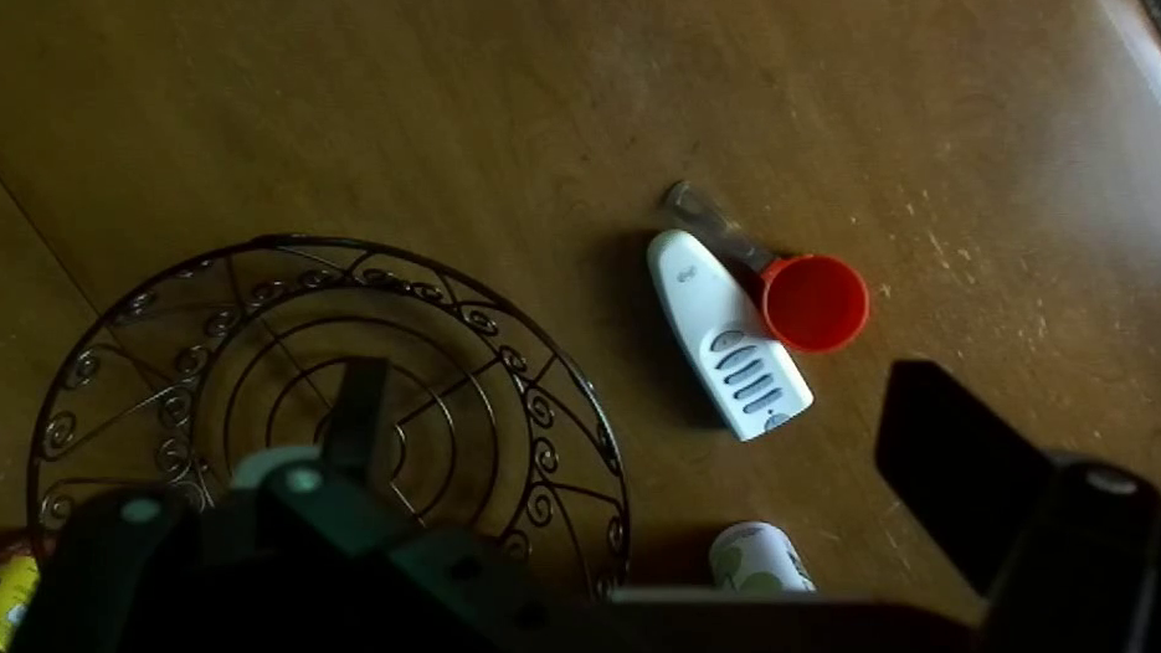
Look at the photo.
- How much does the white remote measure along its longest side? Measure in m. Digits only.
= 0.132
- How much is the width of the white remote? Measure in m. Digits only.
= 0.044
- Depth to the white remote, please. Measure in m. Digits only.
= 0.510
- Can you tell how far the orange measuring cup is from the camera? Measure in m. Digits only.
= 0.486
